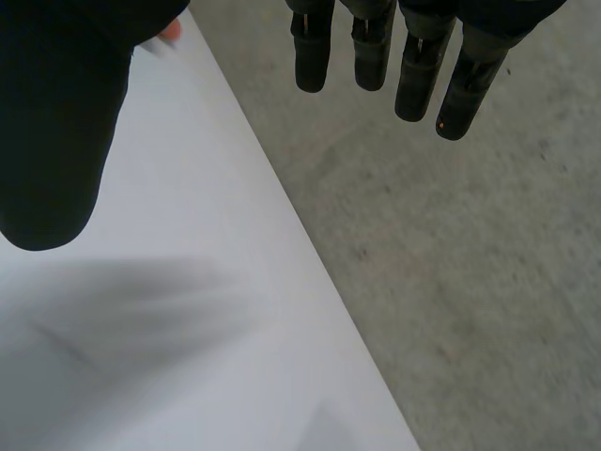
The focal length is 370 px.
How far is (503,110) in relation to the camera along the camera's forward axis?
585mm

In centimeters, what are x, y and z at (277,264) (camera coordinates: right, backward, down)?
(-2.7, -49.7, 5.6)

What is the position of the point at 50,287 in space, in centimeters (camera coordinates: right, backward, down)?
(-14.3, -21.2, 3.8)

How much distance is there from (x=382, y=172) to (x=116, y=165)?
1.494 ft

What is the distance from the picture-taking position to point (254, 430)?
0.951 feet

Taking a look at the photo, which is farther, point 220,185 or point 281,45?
point 281,45

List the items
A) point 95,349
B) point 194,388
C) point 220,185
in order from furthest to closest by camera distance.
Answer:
point 220,185 > point 194,388 > point 95,349

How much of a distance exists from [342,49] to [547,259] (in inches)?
19.83

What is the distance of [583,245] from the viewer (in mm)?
531

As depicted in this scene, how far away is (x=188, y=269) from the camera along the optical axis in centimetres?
32.9

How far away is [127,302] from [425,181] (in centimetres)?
51.4

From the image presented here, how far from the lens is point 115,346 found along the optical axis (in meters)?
0.228

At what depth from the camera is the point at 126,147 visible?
1.143 ft

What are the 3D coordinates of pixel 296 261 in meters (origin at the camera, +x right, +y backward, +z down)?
(-0.002, -0.570, 0.060)

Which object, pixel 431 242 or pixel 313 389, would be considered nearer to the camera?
pixel 313 389

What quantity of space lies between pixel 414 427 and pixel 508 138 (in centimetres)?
49.0

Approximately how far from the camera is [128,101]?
395mm

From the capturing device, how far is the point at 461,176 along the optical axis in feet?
1.977

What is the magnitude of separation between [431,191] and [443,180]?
0.025 meters

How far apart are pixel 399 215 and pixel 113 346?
51.0 cm

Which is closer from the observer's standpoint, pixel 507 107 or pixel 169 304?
pixel 169 304

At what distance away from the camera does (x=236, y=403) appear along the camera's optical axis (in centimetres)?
28.9

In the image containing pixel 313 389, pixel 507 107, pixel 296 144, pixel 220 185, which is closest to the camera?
pixel 313 389
